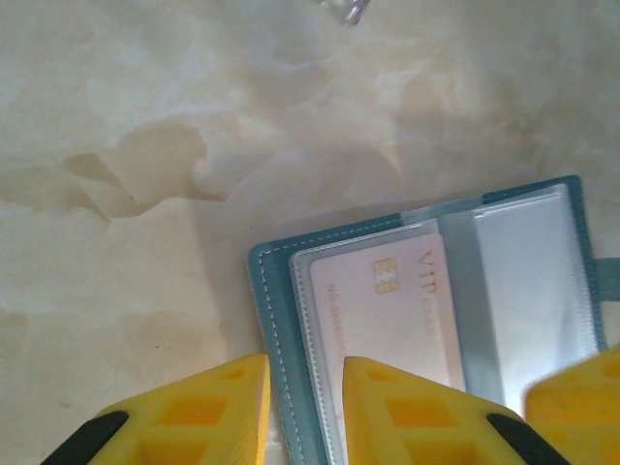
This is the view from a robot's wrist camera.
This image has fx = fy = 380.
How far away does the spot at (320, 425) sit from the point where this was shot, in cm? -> approximately 12.3 centimeters
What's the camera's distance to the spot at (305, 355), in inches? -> approximately 4.8 inches
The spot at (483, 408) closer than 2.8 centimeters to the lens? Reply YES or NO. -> NO
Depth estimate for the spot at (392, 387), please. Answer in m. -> approximately 0.073 meters
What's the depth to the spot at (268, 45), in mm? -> approximately 130 millimeters
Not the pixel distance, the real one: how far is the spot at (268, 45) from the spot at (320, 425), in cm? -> approximately 12.9 centimeters
